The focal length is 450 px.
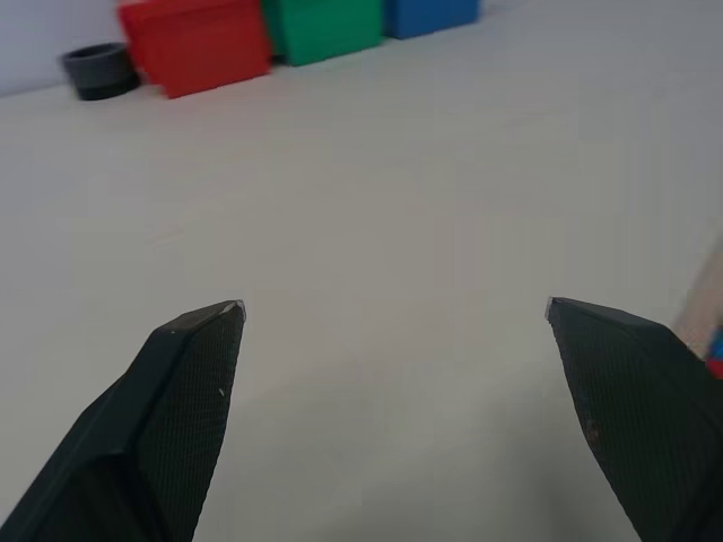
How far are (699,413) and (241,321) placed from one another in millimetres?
84

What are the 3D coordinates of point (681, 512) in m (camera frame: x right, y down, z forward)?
(0.045, 0.034, 0.062)

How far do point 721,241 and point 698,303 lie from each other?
1.80 inches

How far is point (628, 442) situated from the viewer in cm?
7.3

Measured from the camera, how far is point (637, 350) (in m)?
0.071

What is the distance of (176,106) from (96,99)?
12.3 centimetres

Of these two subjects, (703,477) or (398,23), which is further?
(398,23)

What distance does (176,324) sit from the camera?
0.078 meters

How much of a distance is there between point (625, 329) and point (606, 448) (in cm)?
2.3

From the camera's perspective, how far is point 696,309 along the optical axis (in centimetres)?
16.4

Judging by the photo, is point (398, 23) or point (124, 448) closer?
point (124, 448)

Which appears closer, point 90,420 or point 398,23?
point 90,420

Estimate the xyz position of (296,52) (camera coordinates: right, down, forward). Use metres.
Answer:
(-0.072, -0.241, 0.482)

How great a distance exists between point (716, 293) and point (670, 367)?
0.137 meters

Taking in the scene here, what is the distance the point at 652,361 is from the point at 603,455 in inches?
0.90

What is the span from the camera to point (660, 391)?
65mm

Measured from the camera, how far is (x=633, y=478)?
0.235 ft

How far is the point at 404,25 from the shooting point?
0.509 metres

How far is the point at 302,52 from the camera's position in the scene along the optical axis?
0.484m

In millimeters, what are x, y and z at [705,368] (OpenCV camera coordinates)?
(51, 14, 65)

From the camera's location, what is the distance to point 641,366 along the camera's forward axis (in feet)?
0.229
